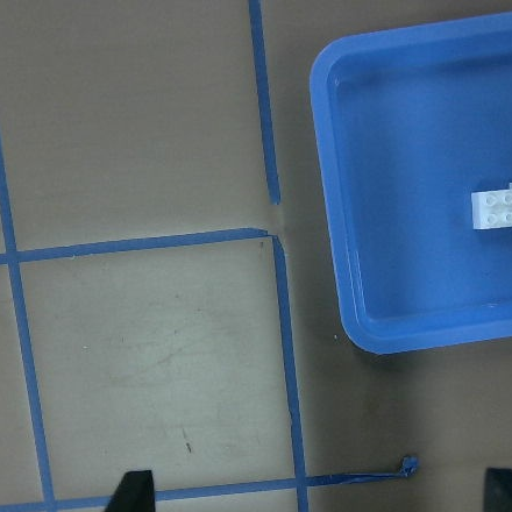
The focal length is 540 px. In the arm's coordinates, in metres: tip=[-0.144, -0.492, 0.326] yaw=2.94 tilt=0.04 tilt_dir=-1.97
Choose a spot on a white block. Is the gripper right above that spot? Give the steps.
White block: pixel (495, 206)
Going straight down, the gripper lands at: (293, 317)
Offset right in the image ≈ 0.173 m
Offset up in the image ≈ 0.096 m
Image right, in the arm's axes = (cos(yaw), sin(yaw)) = (cos(2.94), sin(2.94)) = (-0.980, 0.200)
Image up, in the arm's axes = (-sin(yaw), cos(yaw)) = (-0.200, -0.980)
Move = offset right × image right + offset up × image up = 0.173 × (-0.980, 0.200) + 0.096 × (-0.200, -0.980) = (-0.189, -0.059) m
Goal = tip + move = (-0.144, -0.492) + (-0.189, -0.059) = (-0.333, -0.551) m
Length of the move = √((-0.189)² + (-0.059)²) = 0.198 m
Lined up (within 0.02 m)? 0.198 ≥ 0.02, so no
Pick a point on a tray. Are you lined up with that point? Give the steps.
Tray: pixel (438, 113)
Going straight down, the gripper lands at: (293, 317)
Offset right in the image ≈ 0.129 m
Offset up in the image ≈ 0.178 m
Image right, in the arm's axes = (cos(yaw), sin(yaw)) = (cos(2.94), sin(2.94)) = (-0.980, 0.200)
Image up, in the arm's axes = (-sin(yaw), cos(yaw)) = (-0.200, -0.980)
Move = offset right × image right + offset up × image up = 0.129 × (-0.980, 0.200) + 0.178 × (-0.200, -0.980) = (-0.162, -0.149) m
Goal = tip + move = (-0.144, -0.492) + (-0.162, -0.149) = (-0.306, -0.641) m
Length of the move = √((-0.162)² + (-0.149)²) = 0.220 m
Lined up (within 0.02 m)? 0.220 ≥ 0.02, so no
